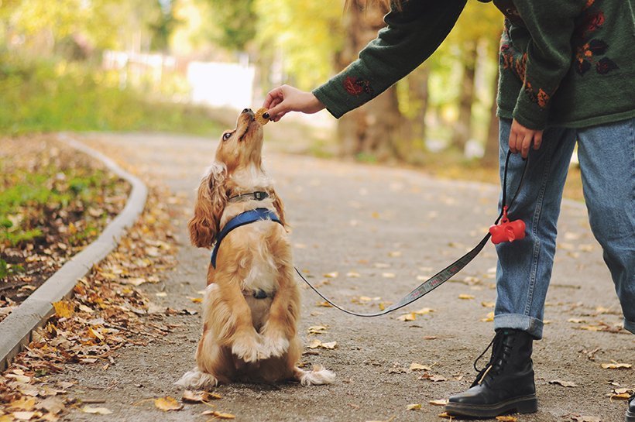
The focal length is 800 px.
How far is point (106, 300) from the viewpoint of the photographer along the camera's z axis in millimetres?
5469

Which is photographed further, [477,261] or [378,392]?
[477,261]

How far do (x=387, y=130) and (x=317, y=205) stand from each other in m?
10.1

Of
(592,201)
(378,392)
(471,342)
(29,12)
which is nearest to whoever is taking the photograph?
(592,201)

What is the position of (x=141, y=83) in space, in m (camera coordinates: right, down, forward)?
(-7.41, -5.38, 33.56)

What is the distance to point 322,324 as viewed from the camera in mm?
5293

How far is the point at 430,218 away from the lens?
11.0 m

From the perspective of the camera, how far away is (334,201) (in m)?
12.4

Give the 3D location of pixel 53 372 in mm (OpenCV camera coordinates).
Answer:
(-1331, 813, 4027)

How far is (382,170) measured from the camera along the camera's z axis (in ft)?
62.2

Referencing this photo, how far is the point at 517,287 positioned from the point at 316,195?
9.50 meters

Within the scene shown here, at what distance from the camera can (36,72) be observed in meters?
26.9

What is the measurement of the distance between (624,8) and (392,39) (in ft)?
3.47

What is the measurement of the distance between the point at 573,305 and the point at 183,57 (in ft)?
225

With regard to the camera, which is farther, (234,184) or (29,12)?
(29,12)

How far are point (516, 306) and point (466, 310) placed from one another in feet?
7.65

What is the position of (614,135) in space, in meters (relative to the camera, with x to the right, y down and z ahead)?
(1.18, -0.30, 3.16)

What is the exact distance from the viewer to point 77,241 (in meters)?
7.07

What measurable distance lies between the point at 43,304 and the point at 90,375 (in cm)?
91

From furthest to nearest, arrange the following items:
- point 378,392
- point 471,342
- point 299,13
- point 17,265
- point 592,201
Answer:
point 299,13 → point 17,265 → point 471,342 → point 378,392 → point 592,201

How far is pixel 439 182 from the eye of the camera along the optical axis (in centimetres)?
1658

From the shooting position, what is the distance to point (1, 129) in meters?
21.6

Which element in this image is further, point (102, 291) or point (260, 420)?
point (102, 291)
